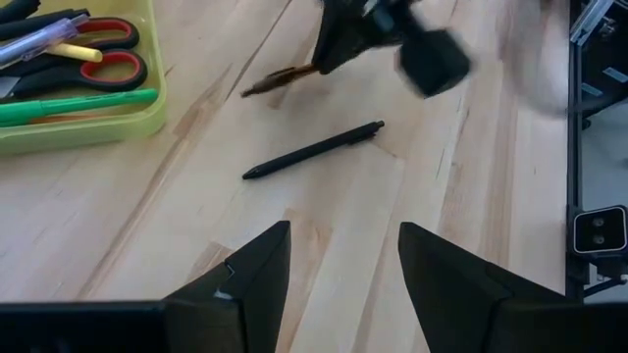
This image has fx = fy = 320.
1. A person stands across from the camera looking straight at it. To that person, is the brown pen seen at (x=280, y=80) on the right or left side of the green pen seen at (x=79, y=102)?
Left.
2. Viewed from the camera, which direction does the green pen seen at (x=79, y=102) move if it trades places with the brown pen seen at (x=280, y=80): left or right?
Right.
